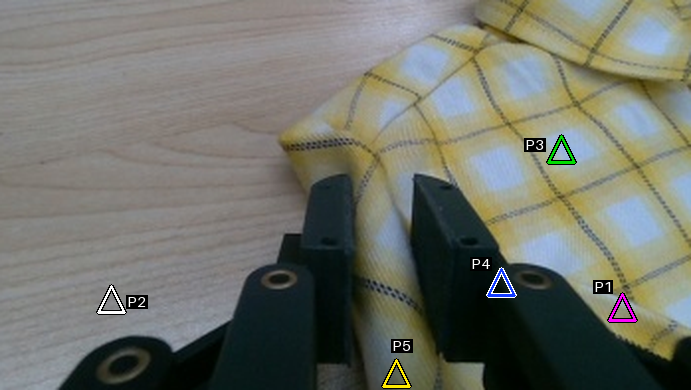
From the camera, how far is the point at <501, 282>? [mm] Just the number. 67
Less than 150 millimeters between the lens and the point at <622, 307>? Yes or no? Yes.
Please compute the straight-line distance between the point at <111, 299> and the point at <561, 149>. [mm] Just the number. 135
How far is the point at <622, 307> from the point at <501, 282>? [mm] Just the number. 46
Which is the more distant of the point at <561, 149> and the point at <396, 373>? point at <561, 149>
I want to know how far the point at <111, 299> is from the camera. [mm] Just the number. 98
